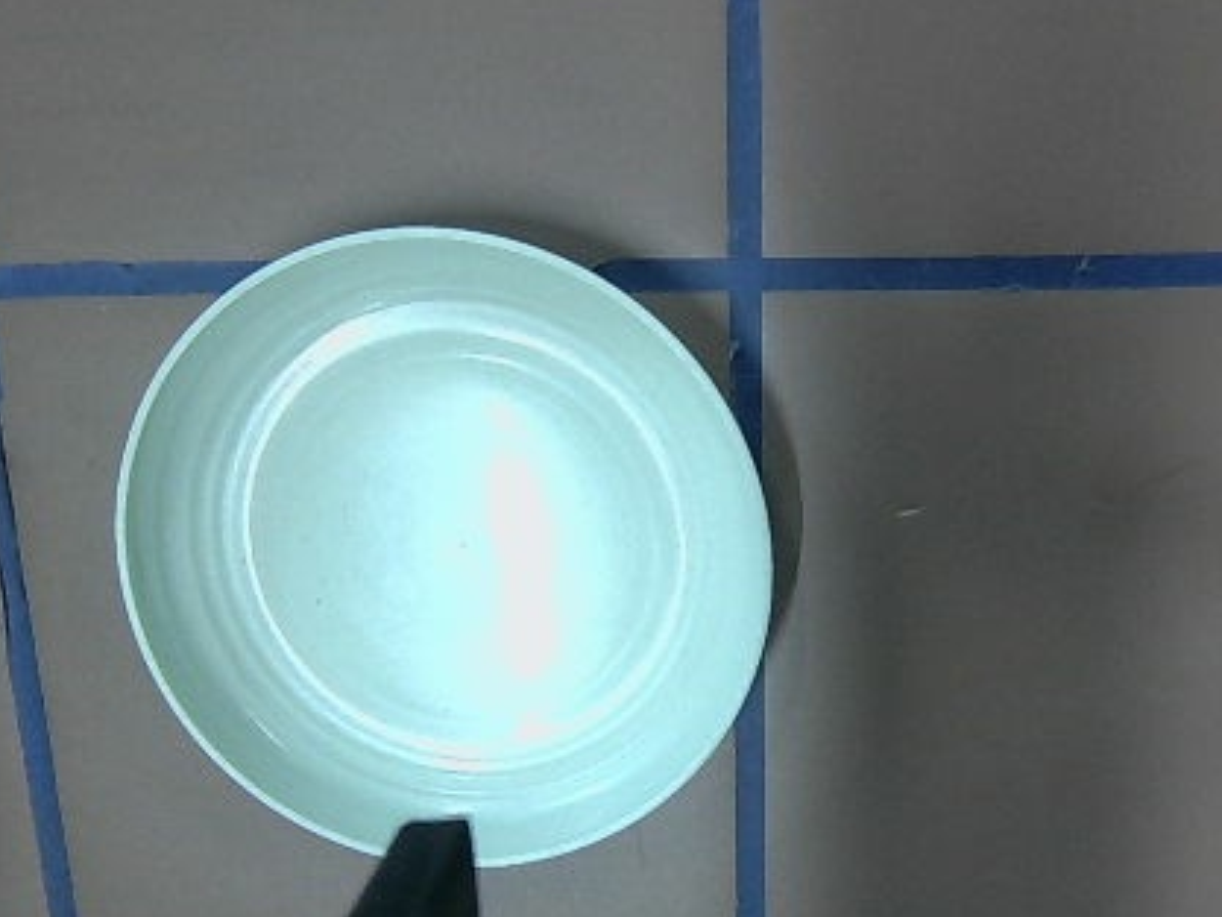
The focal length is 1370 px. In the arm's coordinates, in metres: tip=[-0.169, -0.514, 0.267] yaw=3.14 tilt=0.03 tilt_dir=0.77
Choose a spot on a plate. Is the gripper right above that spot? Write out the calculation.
Plate: pixel (446, 522)
Going straight down, the gripper lands at: (861, 449)
Gap right in the picture ≈ -0.128 m
Gap up in the picture ≈ -0.021 m
Picture right, in the arm's axes = (cos(yaw), sin(yaw)) = (cos(3.14), sin(3.14)) = (-1.000, 0.002)
Picture up, in the arm's axes = (-sin(yaw), cos(yaw)) = (-0.002, -1.000)
Move = gap right · picture right + gap up · picture up = -0.128 · (-1.000, 0.002) + (-0.021) · (-0.002, -1.000) = (0.128, 0.021) m
Goal = tip + move = (-0.169, -0.514) + (0.128, 0.021) = (-0.041, -0.493) m
Length of the move = √(0.128² + 0.021²) = 0.130 m
Lined up (within 0.02 m)? 0.130 ≥ 0.02, so no
